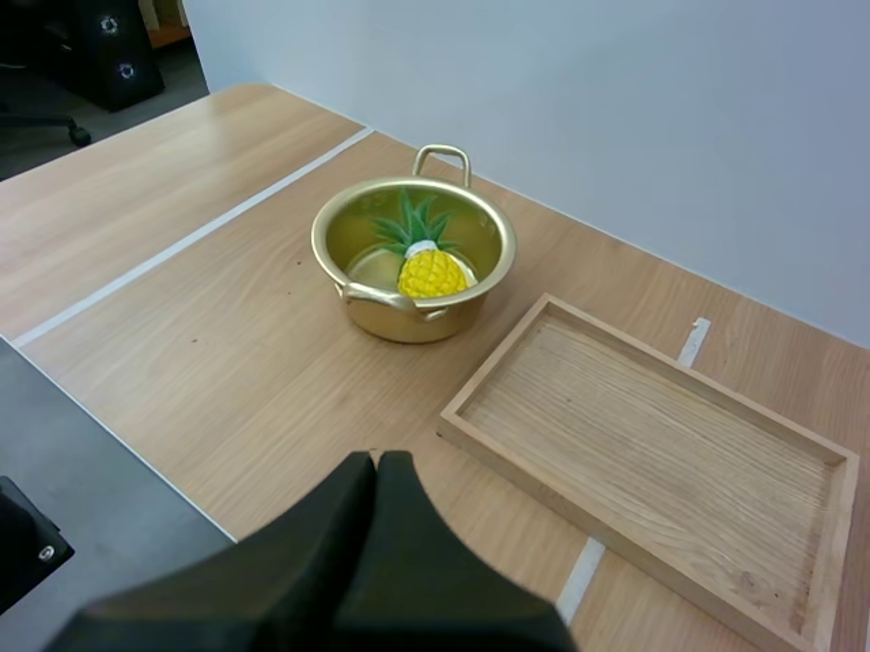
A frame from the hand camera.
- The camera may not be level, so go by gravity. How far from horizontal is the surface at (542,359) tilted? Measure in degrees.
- ~0 degrees.
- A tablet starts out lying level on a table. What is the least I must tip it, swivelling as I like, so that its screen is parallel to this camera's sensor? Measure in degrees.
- ~41 degrees.
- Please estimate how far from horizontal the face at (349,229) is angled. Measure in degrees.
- ~80 degrees.
